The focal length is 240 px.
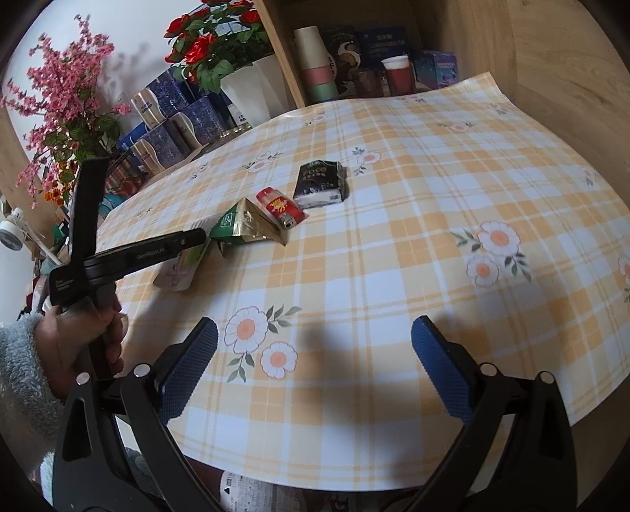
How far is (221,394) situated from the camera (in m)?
0.142

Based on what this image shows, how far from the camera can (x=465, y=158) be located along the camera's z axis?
9.03 inches

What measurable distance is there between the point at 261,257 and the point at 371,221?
4.12 inches

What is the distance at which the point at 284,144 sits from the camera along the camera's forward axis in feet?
1.280

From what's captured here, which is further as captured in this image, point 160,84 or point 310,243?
point 160,84

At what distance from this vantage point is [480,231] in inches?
6.45

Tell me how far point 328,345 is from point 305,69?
1.777 feet

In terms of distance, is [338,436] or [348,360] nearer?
[338,436]

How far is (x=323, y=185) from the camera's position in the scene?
0.767 ft

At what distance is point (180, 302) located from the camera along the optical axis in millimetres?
215

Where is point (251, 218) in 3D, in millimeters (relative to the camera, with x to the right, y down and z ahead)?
(-56, -30, 209)

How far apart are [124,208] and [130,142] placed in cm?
46.3

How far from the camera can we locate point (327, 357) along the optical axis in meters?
0.142

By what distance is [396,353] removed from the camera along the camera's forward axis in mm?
130

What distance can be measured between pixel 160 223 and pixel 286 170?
24.3 centimetres

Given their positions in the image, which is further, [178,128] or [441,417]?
[178,128]

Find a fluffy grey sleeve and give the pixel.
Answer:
[20, 378]

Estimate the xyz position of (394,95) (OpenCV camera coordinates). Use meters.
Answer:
(0.187, -0.371, 0.465)
